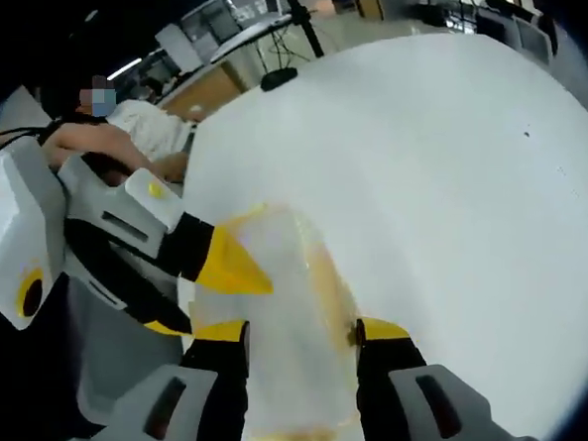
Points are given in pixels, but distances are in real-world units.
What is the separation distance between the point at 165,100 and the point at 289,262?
2.13 meters

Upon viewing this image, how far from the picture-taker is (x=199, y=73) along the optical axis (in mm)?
1395

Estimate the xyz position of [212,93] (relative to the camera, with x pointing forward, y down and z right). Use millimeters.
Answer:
(1579, -1172, -762)

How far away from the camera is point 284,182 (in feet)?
0.89

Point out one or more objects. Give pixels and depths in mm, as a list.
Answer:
- container (288, 314): 191 mm

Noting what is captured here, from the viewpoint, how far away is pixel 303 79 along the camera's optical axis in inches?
15.98

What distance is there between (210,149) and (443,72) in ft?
1.71

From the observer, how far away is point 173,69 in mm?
2250

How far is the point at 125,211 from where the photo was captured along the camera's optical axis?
6.9 centimetres

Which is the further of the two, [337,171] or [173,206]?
[337,171]

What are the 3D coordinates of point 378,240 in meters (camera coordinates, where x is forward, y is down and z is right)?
(0.189, 0.019, 0.081)

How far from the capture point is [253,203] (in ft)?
0.90

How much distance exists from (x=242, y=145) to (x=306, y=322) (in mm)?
311

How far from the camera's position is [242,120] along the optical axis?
409mm

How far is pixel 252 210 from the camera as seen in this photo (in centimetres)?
26.8

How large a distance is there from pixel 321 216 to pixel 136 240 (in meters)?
0.18

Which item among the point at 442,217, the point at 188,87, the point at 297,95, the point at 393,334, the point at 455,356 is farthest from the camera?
the point at 188,87

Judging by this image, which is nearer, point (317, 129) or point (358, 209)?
point (358, 209)
